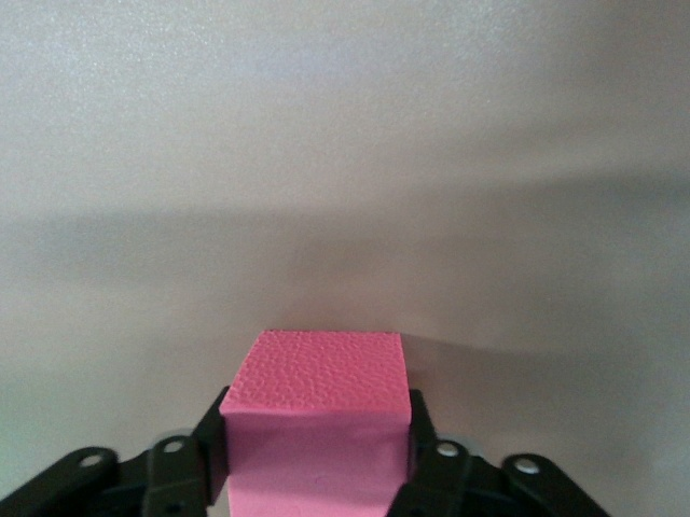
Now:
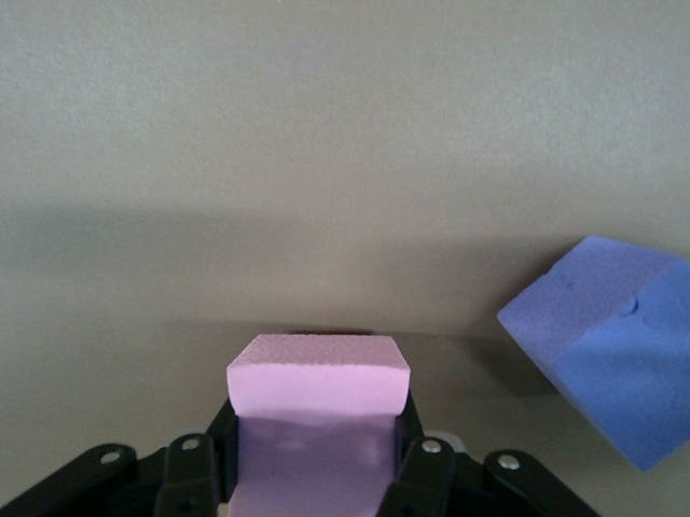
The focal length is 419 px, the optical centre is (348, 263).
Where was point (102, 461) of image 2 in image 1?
on the gripper
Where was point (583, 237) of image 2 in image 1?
out of view
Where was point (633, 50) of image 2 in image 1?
out of view
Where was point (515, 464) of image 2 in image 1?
on the gripper
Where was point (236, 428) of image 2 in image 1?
on the gripper
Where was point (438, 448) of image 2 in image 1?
on the gripper
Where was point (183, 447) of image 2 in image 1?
on the gripper
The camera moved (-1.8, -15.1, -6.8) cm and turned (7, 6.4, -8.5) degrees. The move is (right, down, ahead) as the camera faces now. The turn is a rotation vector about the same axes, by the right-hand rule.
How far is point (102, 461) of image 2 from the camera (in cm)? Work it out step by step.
Same point in image 1: it moves with the camera, so can't triangulate
Depth ≈ 10.7 cm
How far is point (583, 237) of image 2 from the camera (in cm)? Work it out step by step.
Same point in image 1: out of view, so can't triangulate
Depth ≈ 19.6 cm
